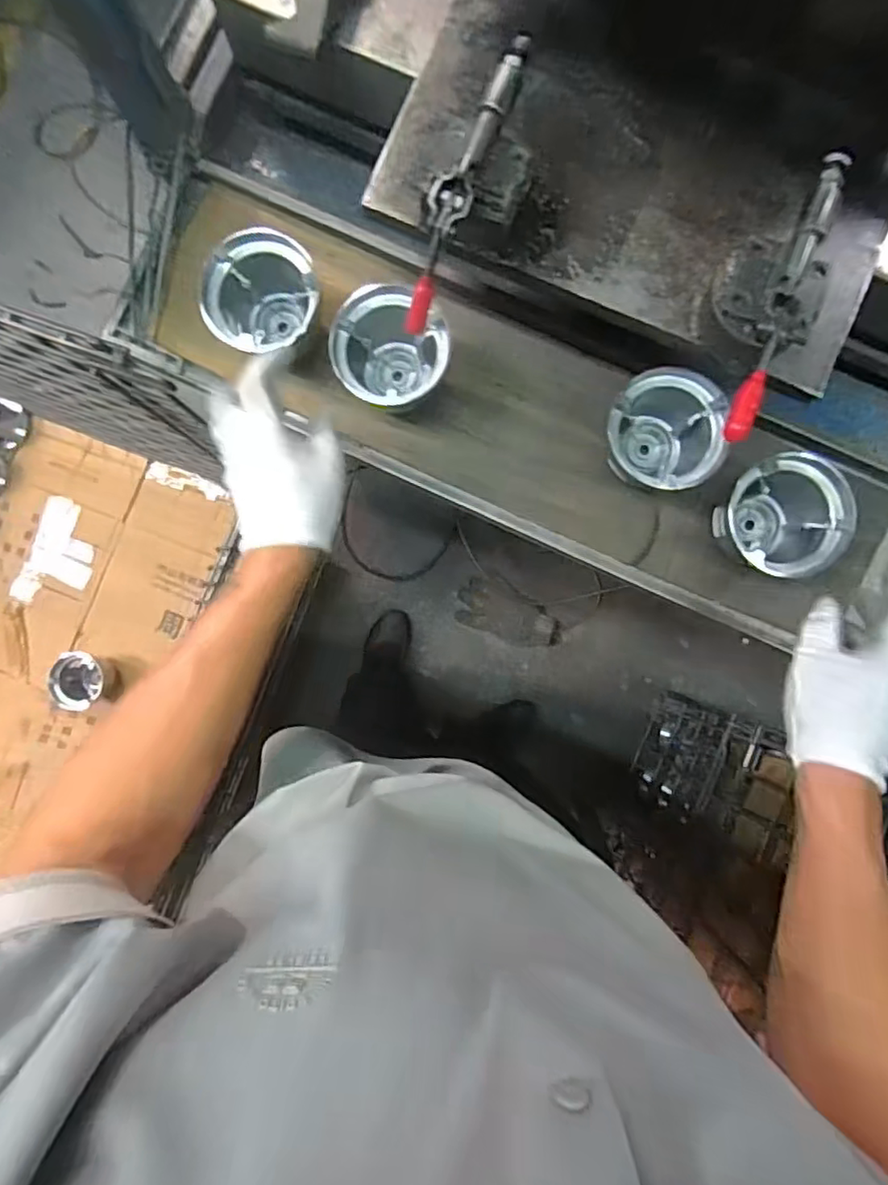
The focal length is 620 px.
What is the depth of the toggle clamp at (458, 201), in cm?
38.6
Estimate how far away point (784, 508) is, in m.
0.47
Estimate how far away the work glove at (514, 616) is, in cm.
135.6
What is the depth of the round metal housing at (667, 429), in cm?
52.4
